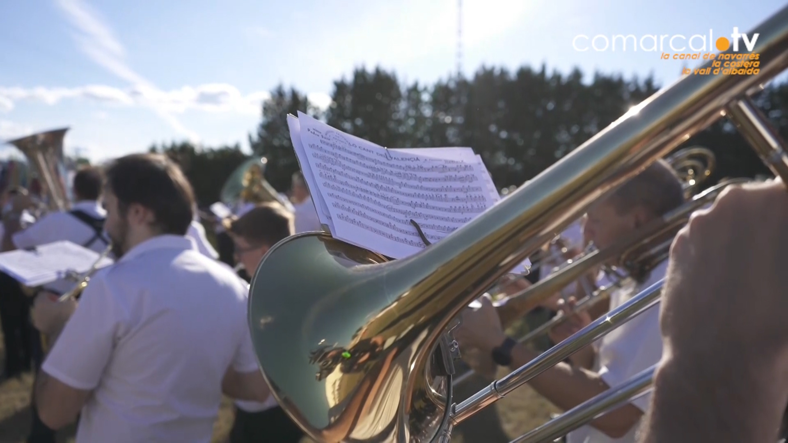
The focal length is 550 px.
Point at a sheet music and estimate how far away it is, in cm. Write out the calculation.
Location: (391, 190)
Endpoints: (301, 163), (484, 211)
Size in the image = sqrt((484 - 301)^2 + (211 - 163)^2) = 189 px
Physical size: about 18.4 cm
Distance = focal length * physical size / size in the image = 550 * 18.4 / 189 = 53.5 cm
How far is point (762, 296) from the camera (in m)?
0.401
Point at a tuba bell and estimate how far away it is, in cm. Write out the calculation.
Location: (47, 166)
Endpoints: (38, 132), (58, 210)
Size in the image = sqrt((58 - 38)^2 + (210 - 132)^2) = 81 px
Physical size: about 32.5 cm
Distance = focal length * physical size / size in the image = 550 * 32.5 / 81 = 220.7 cm
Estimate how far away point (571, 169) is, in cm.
42.4
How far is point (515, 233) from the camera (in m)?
0.438
